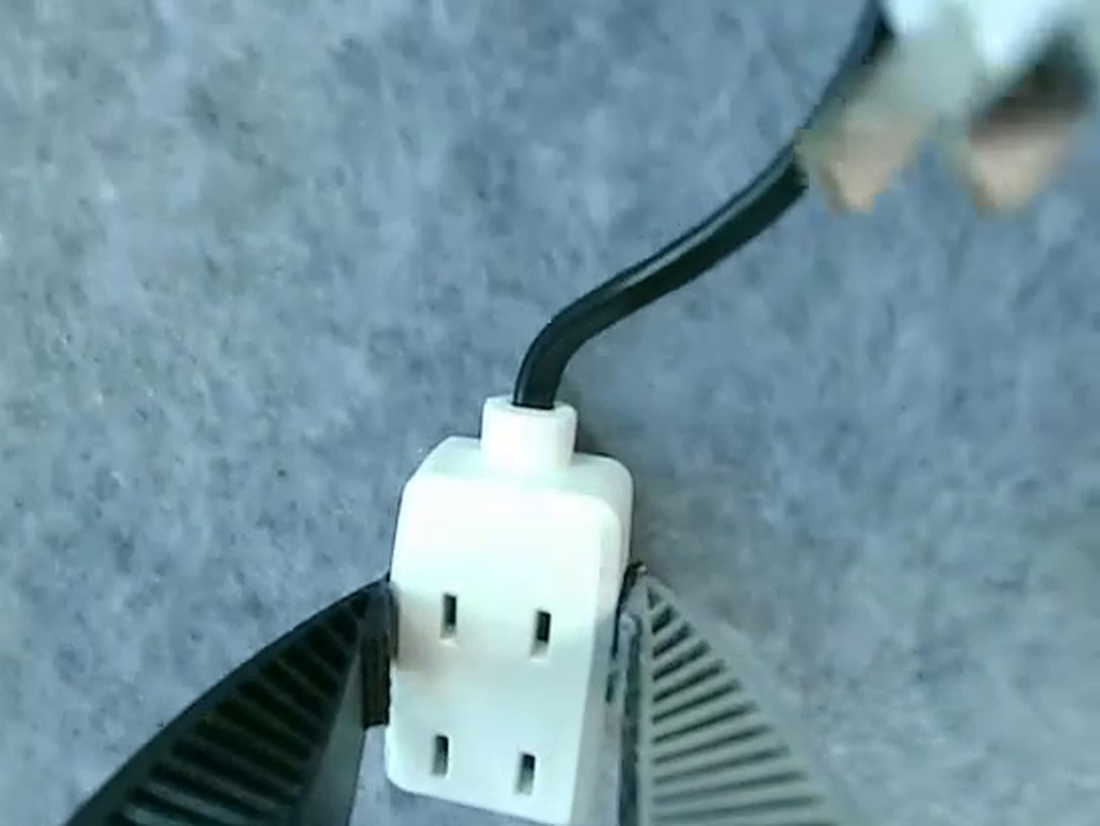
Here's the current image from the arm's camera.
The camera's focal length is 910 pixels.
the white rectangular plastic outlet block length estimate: 6 centimetres
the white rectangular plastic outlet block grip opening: 3 centimetres
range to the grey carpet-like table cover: 14 centimetres
